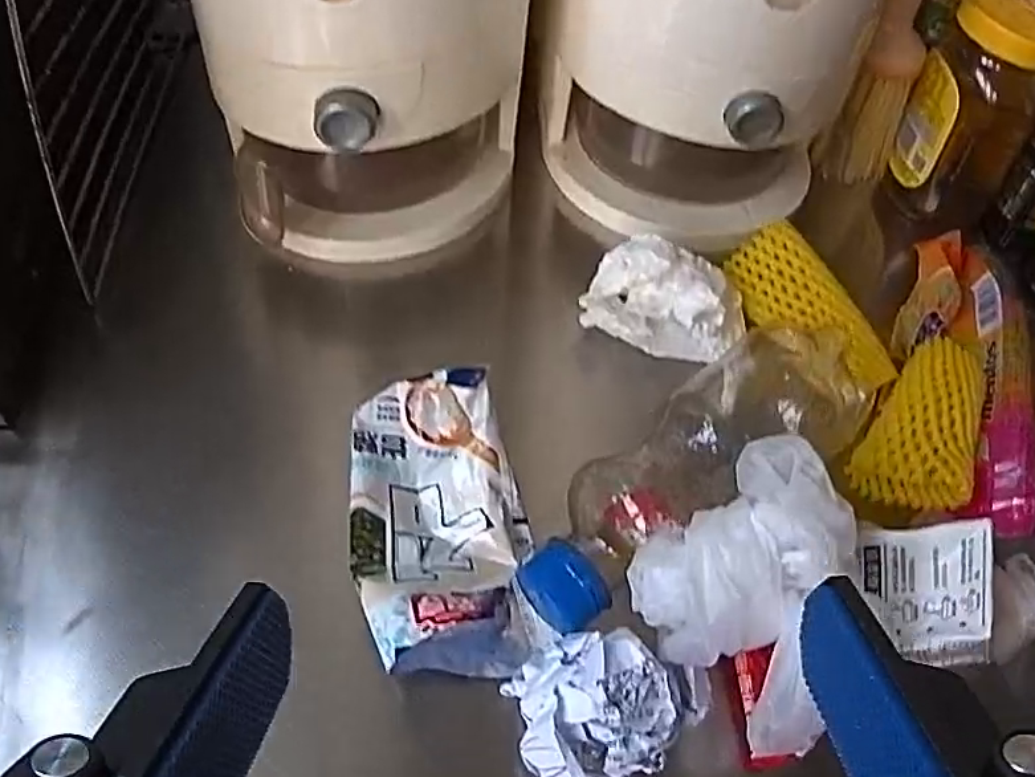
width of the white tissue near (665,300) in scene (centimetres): 4.8
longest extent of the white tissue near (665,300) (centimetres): 7.2
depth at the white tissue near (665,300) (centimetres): 35.2
